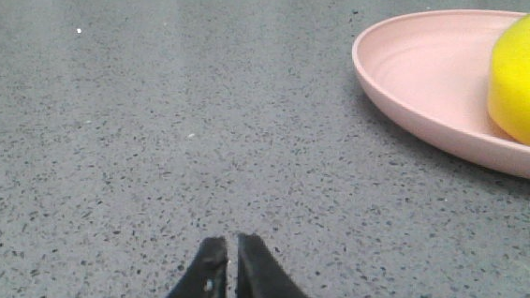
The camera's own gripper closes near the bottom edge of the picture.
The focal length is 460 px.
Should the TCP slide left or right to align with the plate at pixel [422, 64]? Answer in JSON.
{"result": "right"}
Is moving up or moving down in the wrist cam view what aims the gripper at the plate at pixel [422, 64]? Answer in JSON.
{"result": "up"}
